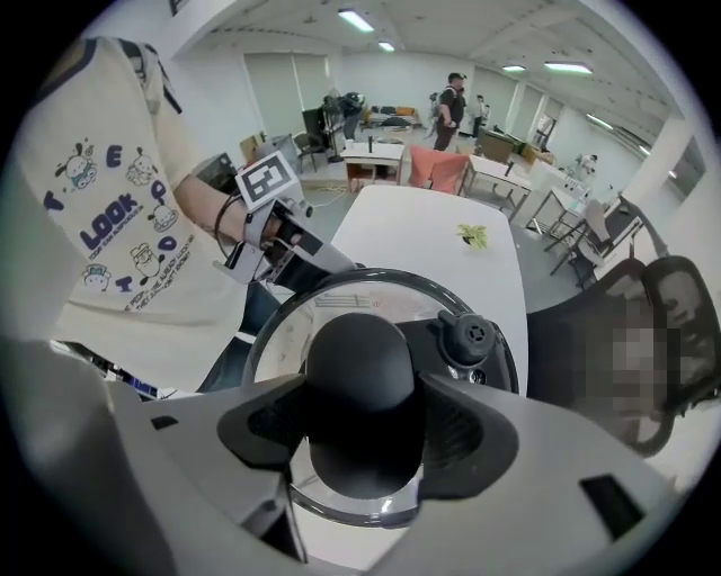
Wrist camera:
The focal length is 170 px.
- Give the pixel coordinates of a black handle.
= (466,339)
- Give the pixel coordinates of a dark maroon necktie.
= Not in this picture
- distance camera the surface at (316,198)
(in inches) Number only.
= 80
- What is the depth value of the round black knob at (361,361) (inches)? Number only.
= 4
